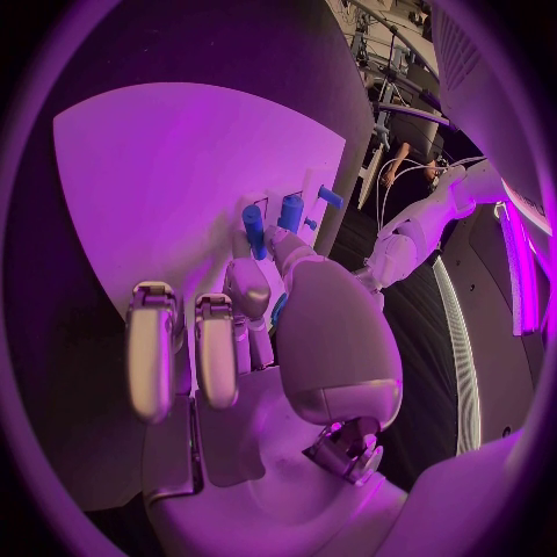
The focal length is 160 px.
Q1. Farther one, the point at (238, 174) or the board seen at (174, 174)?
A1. point at (238, 174)

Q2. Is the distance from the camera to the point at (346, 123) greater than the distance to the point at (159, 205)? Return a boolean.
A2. true

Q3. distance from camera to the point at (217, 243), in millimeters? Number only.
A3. 122

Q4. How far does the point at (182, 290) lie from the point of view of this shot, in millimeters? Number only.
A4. 112

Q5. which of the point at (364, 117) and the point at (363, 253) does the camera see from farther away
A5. point at (363, 253)

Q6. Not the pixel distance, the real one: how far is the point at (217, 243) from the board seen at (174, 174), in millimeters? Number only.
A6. 58

